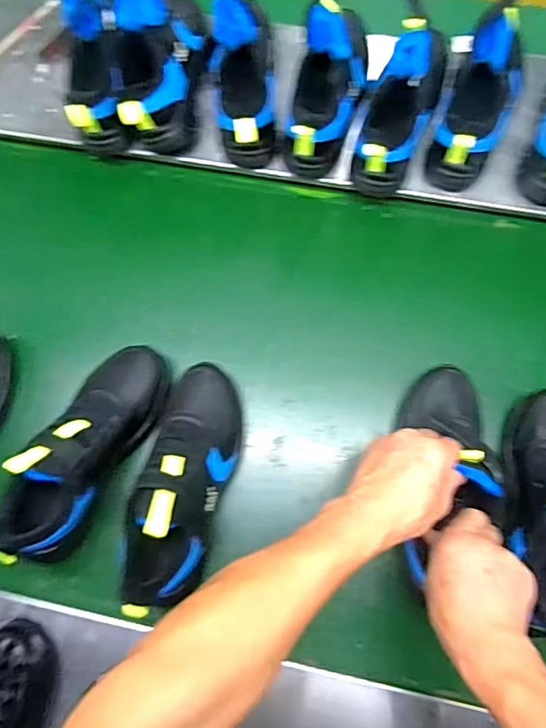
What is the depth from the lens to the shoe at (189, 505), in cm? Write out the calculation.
Edge pixels: (217, 365), (136, 618)
Real size parallel to the image plane ≈ 29.0 cm
Size in the image = √((217 − 136)² + (618 − 365)²) = 266 px
Focal length ≈ 520 px
Distance = focal length × real size / size in the image = 520 × 29.0 / 266 = 56.7 cm
